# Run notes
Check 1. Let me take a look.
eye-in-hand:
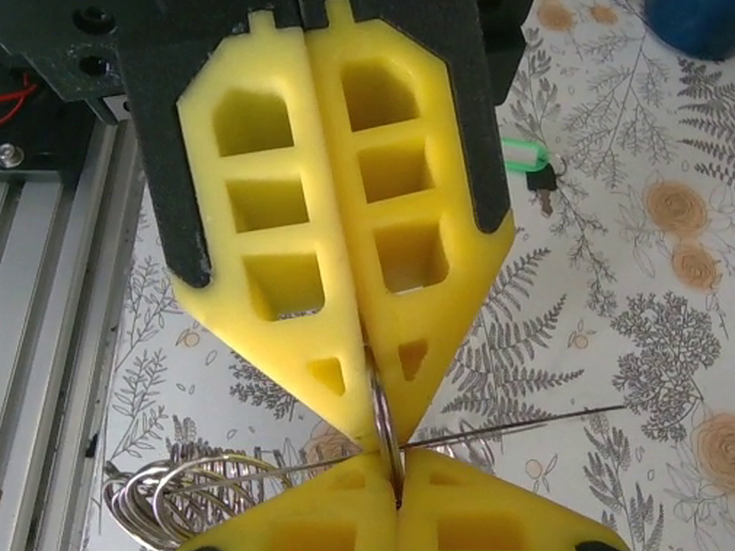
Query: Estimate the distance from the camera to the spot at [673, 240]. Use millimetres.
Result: 331 mm
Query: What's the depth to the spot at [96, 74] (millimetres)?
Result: 108 mm
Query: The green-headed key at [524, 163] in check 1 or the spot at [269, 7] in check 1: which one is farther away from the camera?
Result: the green-headed key at [524, 163] in check 1
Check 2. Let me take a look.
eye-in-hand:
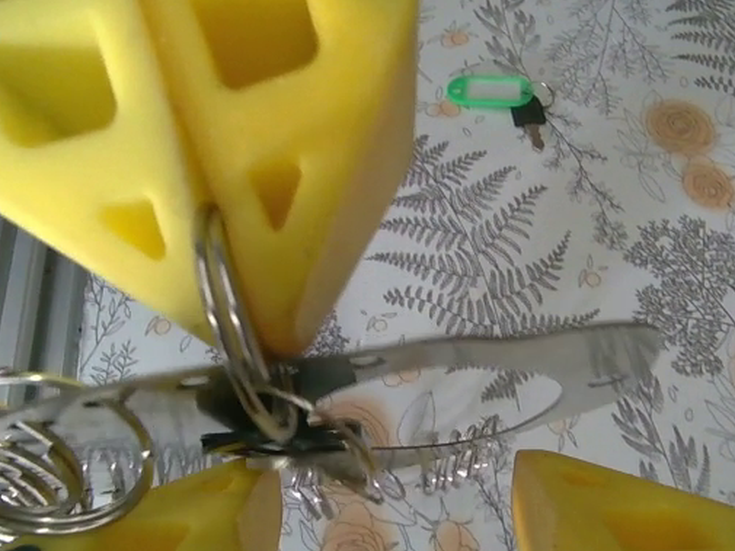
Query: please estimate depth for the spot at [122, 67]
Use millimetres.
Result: 50 mm
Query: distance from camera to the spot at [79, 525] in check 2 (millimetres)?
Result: 70 mm
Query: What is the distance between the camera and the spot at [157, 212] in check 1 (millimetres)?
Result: 82 mm
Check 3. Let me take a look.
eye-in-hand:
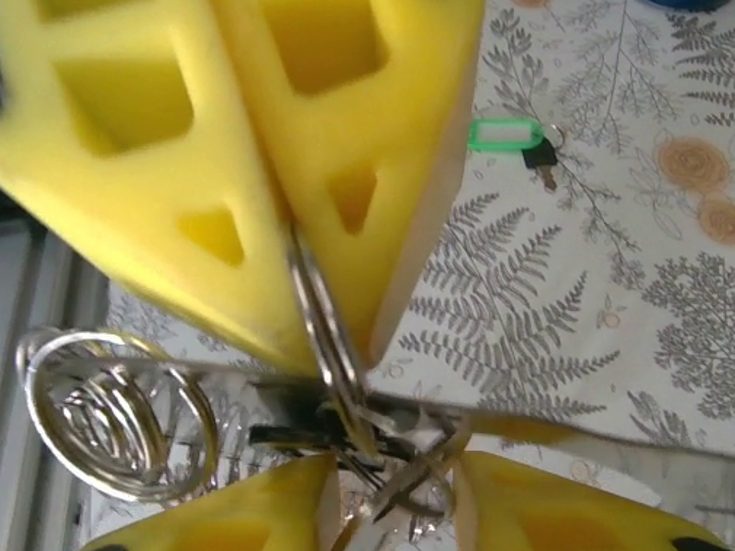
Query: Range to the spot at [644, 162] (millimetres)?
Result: 311 mm
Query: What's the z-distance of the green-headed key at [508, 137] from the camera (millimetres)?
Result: 320 mm
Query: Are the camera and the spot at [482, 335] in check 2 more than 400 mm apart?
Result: no
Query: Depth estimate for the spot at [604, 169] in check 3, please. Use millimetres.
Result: 311 mm
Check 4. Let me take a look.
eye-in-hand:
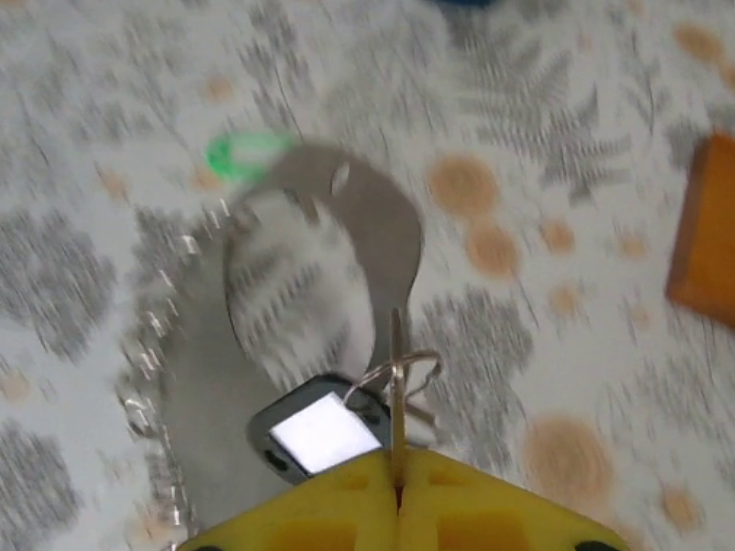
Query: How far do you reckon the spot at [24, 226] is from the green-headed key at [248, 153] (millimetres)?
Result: 106 mm
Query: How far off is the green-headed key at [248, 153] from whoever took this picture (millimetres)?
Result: 290 mm
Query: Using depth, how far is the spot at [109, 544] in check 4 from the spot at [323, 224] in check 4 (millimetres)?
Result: 158 mm
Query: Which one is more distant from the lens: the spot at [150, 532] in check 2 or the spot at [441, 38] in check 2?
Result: the spot at [441, 38] in check 2
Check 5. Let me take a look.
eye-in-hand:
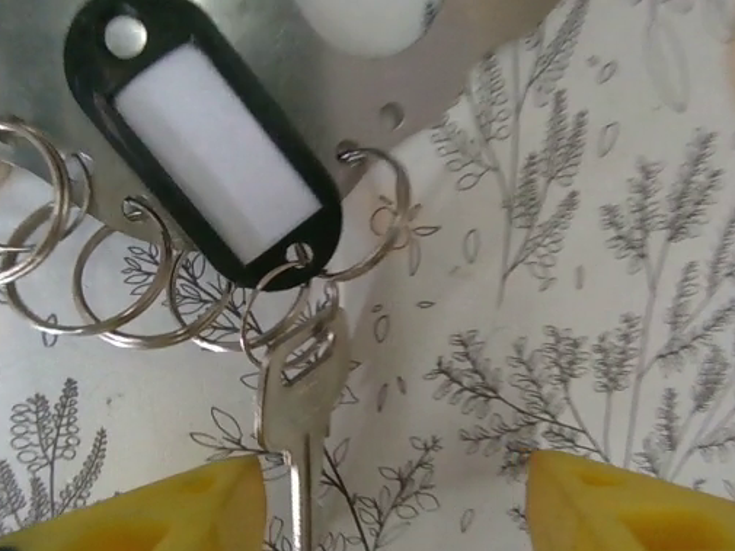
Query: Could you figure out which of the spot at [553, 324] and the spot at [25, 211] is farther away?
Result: the spot at [553, 324]
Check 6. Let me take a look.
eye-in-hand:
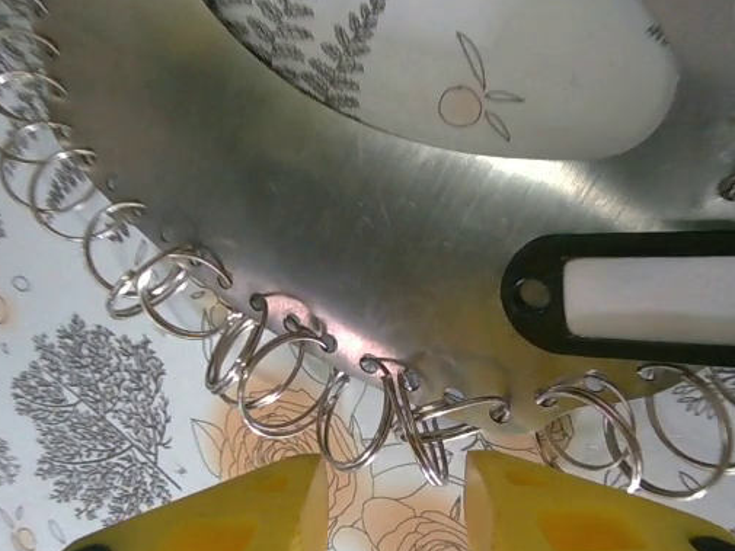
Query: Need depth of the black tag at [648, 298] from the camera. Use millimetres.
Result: 93 mm
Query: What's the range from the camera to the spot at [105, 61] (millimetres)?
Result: 138 mm
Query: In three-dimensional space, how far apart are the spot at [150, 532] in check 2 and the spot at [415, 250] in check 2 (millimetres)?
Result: 216 mm
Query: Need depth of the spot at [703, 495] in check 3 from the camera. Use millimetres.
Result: 221 mm
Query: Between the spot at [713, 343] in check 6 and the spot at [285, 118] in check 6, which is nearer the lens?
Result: the spot at [713, 343] in check 6
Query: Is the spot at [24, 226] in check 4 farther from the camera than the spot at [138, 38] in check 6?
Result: yes
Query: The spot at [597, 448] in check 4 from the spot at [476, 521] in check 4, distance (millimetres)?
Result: 204 mm
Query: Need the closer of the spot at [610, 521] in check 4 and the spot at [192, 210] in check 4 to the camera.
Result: the spot at [610, 521] in check 4
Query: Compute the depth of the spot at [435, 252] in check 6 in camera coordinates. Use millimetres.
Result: 115 mm
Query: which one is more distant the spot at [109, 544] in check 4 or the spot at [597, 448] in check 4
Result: the spot at [597, 448] in check 4
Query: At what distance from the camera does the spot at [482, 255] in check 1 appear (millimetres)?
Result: 85 mm
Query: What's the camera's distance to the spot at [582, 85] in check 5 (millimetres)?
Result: 110 mm
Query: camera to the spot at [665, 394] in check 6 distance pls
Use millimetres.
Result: 103 mm
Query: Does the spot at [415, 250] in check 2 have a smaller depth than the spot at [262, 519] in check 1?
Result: no
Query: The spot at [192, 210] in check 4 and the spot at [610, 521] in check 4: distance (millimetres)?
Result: 232 mm
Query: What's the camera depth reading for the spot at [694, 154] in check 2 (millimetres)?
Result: 300 mm
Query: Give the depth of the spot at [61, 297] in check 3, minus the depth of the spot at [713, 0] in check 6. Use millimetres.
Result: 202 mm
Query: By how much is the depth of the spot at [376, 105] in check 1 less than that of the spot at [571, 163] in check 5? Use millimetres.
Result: 23 mm
